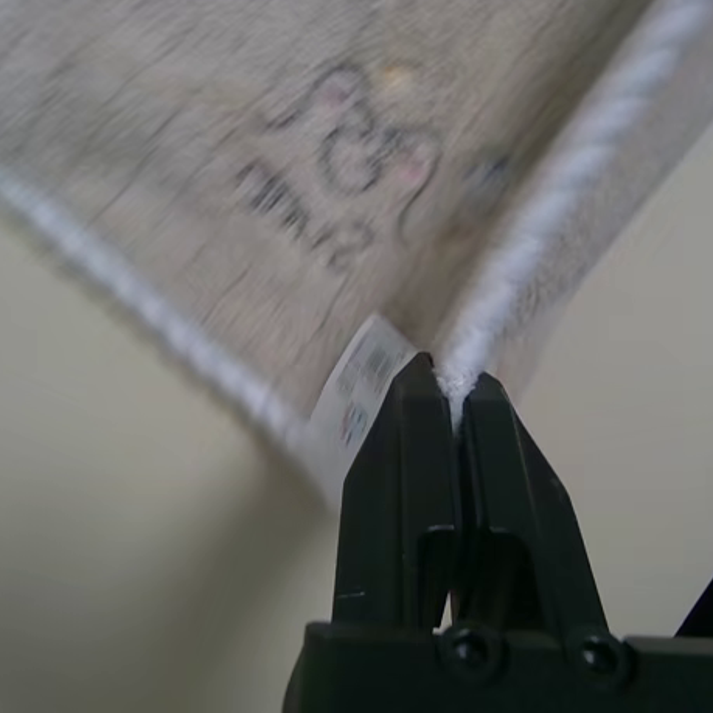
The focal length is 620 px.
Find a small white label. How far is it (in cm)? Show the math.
Location: (359, 382)
Edge pixels: (323, 449), (393, 328)
Size in the image = sqrt((393 - 323)^2 + (449 - 328)^2) = 140 px
Physical size ≈ 3.9 cm
Distance = focal length * physical size / size in the image = 620 * 3.9 / 140 = 17.3 cm
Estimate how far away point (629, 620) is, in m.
0.189
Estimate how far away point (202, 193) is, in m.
0.174
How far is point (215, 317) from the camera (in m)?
0.176
